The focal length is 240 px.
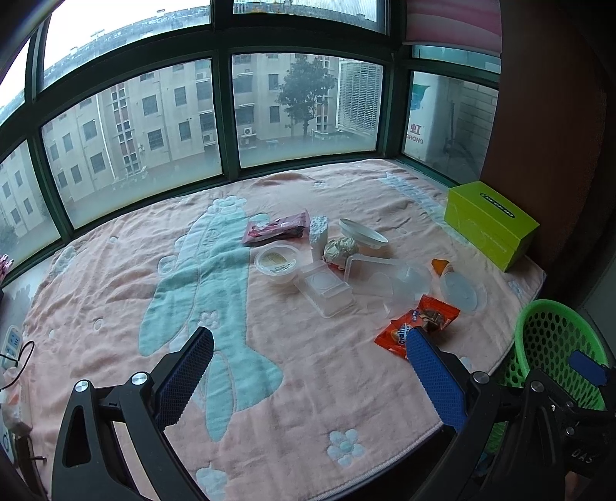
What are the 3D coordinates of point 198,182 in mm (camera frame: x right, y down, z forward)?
(-332, -244, 642)

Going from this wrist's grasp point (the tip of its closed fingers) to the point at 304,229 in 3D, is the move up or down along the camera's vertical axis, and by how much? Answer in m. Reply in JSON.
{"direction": "up", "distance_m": 0.096}

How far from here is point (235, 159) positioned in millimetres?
642

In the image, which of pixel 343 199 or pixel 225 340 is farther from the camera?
pixel 343 199

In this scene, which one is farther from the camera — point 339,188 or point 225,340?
point 339,188

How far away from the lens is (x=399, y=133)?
2.661ft

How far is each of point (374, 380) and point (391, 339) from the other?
0.057 m

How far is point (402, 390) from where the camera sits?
229 millimetres

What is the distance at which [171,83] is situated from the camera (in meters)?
0.426

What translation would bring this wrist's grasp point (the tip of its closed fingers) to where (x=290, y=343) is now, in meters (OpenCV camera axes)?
(-0.021, 0.067, 0.154)

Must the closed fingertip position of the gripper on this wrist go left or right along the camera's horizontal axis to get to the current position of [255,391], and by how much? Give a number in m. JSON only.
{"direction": "left", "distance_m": 0.058}

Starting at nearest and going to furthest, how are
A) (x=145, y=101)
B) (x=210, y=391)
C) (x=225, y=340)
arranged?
1. (x=210, y=391)
2. (x=225, y=340)
3. (x=145, y=101)

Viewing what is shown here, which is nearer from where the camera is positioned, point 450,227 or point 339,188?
point 450,227

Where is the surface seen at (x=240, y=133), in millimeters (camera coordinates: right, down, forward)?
(-200, -386, 619)

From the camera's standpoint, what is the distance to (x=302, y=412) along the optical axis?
21.7cm

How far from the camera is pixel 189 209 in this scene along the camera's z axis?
0.545 meters

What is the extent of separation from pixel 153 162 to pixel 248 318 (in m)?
0.575

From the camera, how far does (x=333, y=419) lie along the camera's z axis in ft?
0.692

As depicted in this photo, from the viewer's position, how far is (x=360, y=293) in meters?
0.346

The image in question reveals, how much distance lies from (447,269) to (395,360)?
19.6 cm

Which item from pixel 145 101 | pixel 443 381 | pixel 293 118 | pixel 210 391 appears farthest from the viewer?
pixel 293 118

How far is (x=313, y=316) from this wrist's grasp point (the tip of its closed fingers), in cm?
18.9

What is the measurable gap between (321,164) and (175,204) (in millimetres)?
489

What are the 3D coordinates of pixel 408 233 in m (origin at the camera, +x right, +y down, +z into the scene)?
(0.211, -0.060, 0.462)

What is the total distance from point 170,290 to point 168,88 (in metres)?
0.547

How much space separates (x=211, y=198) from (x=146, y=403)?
0.606 m

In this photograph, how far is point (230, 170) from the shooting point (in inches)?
25.64
